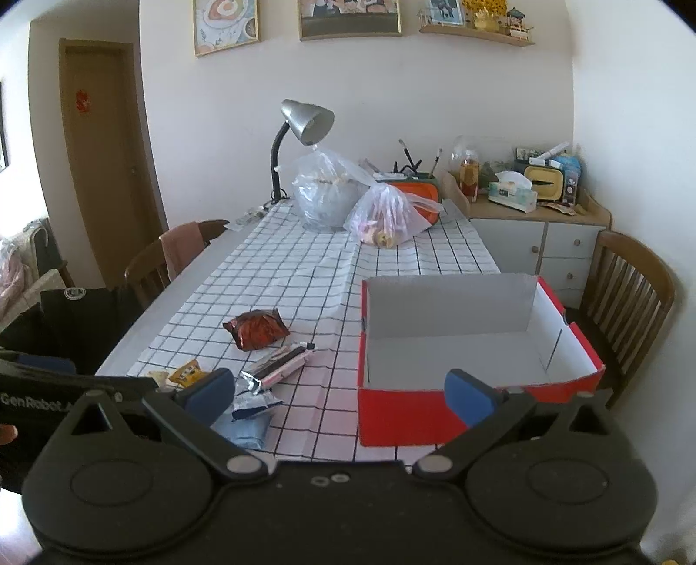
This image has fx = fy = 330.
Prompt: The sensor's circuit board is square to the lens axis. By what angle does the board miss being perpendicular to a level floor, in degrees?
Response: 30°

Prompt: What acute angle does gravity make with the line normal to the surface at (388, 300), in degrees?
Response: 86°

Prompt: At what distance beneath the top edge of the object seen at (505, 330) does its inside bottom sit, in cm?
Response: 10.4cm

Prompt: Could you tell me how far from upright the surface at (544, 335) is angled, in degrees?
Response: 2°

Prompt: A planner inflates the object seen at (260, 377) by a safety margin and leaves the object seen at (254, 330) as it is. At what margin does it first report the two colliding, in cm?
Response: 2.6cm

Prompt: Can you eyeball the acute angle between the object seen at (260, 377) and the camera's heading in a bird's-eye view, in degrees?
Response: 38°

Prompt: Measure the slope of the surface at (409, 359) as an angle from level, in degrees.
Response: 1°

